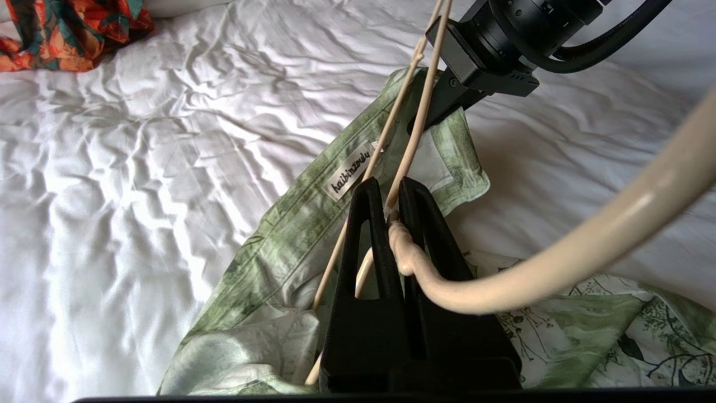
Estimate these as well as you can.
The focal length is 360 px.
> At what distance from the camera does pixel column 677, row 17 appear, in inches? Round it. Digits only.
33
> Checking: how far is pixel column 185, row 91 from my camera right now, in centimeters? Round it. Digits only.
58
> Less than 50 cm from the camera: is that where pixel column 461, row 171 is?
Yep.
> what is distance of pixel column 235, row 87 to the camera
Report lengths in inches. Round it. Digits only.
23
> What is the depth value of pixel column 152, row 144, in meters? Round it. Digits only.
0.50
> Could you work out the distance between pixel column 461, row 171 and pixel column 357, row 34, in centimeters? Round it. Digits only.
46
